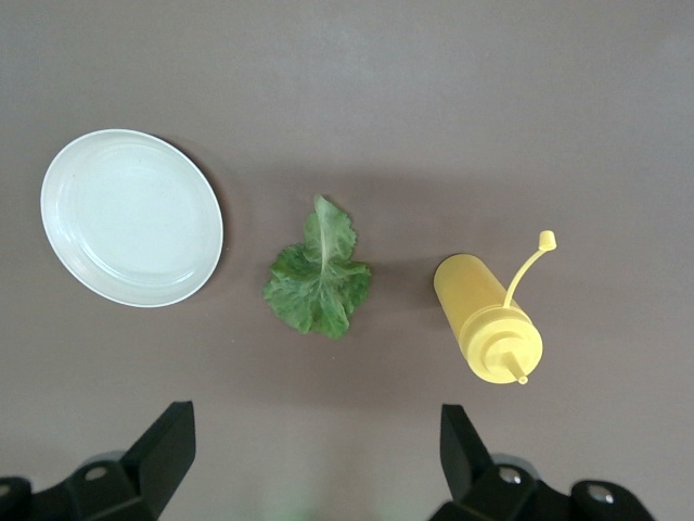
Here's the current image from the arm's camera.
What's nearer the camera in this picture, the point at <354, 458> or the leaf at <317, 278>? The leaf at <317, 278>
Give the depth of the point at <514, 369> relative to the camera. No need to be exact. About 0.32 meters
is the point at <490, 245> further away than 0.3 meters from cam Yep
What's the depth to the point at <633, 442>? No need to be exact. About 0.56 meters
Please tell me the depth of the point at <107, 215> as seen from the camera. No need to be exact. About 0.47 meters
